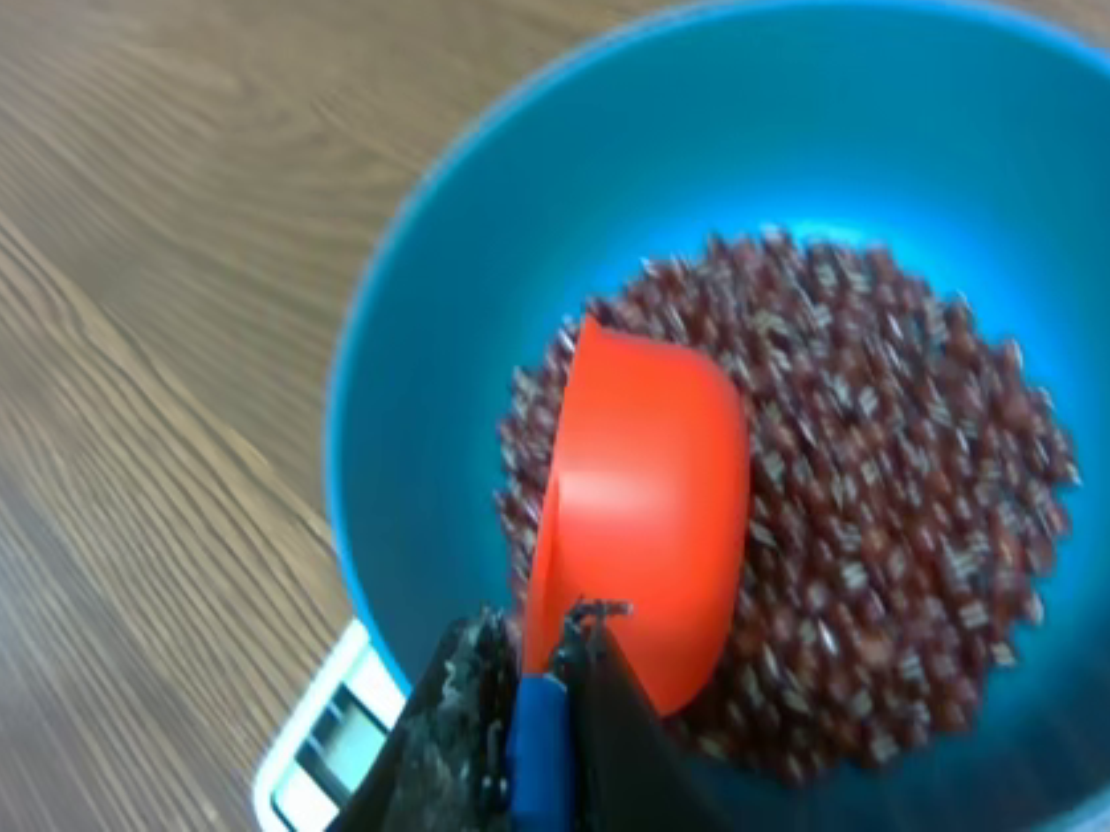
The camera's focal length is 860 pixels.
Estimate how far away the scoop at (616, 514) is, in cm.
12.2
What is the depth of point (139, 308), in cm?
36.3
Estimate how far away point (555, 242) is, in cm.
22.0
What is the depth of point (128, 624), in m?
0.295
